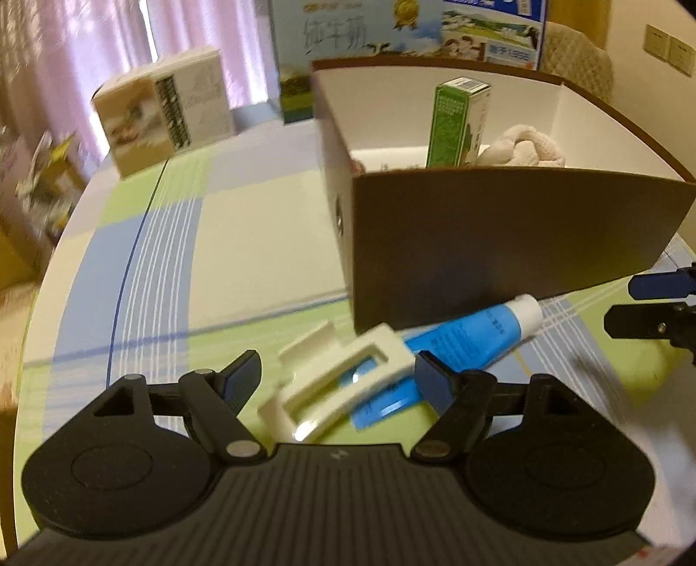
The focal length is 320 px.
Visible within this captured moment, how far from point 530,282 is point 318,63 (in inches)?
11.07

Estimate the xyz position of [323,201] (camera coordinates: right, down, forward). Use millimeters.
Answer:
(-16, -74, 308)

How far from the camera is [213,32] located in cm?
94.8

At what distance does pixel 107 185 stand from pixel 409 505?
19.67 inches

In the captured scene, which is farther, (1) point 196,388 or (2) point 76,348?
(2) point 76,348

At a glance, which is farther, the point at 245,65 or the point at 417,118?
the point at 245,65

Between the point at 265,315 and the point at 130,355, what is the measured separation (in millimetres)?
112

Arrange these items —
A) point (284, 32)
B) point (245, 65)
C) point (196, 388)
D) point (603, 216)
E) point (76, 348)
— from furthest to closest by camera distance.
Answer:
point (245, 65), point (284, 32), point (76, 348), point (603, 216), point (196, 388)

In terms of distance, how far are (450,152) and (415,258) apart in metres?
0.143

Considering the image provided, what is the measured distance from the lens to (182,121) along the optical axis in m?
0.363

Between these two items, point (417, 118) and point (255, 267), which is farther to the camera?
point (417, 118)

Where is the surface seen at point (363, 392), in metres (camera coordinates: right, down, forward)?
(0.011, 0.055, 0.151)

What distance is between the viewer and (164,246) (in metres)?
0.278

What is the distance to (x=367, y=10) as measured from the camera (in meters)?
0.337

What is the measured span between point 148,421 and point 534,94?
0.480m

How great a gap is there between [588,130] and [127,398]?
19.18 inches

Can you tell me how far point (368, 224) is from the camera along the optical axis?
0.460 ft

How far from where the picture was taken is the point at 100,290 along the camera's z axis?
24.5cm

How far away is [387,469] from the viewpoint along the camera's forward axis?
5.5 cm

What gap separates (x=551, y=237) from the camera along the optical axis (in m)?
0.164

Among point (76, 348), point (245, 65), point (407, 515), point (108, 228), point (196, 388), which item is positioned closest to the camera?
point (407, 515)

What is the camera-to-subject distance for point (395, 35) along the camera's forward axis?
1.248 feet

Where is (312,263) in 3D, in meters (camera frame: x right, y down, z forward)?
(-0.022, -0.011, 0.256)
